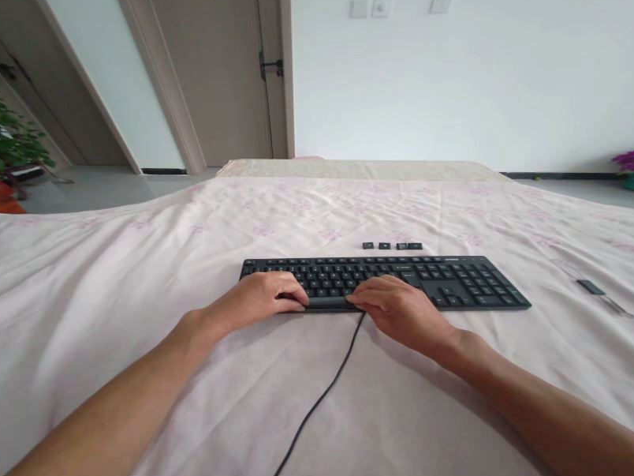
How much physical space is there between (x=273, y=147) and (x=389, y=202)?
5.403 ft

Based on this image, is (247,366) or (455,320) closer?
(247,366)

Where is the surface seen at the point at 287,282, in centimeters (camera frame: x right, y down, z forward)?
(-3.9, 7.4, 31.9)

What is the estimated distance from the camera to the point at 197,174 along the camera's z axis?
6.571 feet

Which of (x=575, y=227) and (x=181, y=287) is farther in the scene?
(x=575, y=227)

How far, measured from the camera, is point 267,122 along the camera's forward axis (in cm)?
177.6

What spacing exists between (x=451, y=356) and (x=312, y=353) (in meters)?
0.154

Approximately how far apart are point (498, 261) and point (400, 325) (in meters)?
0.321

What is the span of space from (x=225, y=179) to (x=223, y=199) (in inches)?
6.51

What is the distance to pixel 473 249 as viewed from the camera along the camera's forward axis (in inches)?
20.29

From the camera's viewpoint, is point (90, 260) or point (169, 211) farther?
point (169, 211)

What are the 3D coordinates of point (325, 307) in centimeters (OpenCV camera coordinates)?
(1.1, 13.4, 37.6)

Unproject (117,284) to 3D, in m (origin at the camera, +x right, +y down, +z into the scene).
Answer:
(-0.338, 0.104, 0.400)

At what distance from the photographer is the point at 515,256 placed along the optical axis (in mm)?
505

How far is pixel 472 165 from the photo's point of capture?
96.3 centimetres

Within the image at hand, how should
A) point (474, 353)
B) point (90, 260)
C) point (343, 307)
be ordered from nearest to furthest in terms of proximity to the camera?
1. point (474, 353)
2. point (343, 307)
3. point (90, 260)

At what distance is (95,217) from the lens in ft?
1.895

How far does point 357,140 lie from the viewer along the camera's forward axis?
1.837 meters

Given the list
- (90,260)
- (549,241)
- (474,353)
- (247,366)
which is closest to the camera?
(474,353)

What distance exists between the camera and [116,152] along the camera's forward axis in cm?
179.4

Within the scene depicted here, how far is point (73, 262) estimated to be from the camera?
43.5 cm

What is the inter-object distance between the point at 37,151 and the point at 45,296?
2.254m

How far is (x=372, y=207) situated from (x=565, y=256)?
15.33 inches
